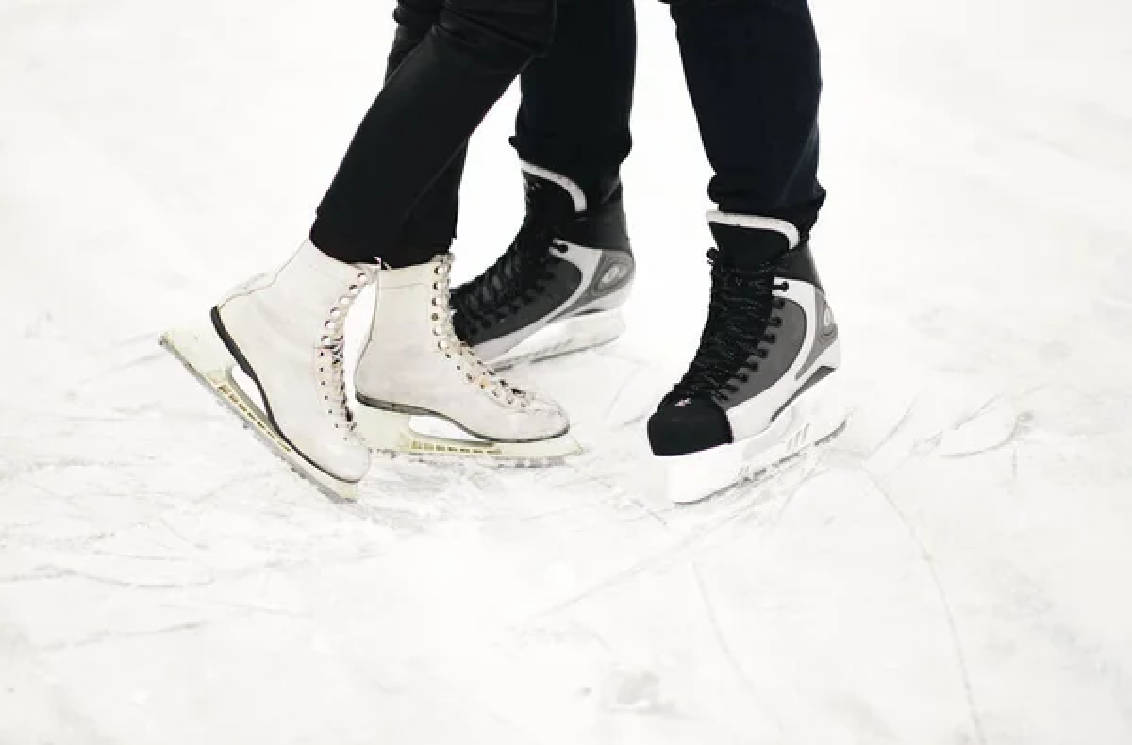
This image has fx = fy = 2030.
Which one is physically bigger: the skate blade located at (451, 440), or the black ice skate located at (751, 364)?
The black ice skate.

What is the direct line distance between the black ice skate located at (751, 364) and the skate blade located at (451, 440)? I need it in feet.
About 1.2 feet.

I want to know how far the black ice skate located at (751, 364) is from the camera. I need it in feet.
About 7.6 feet.

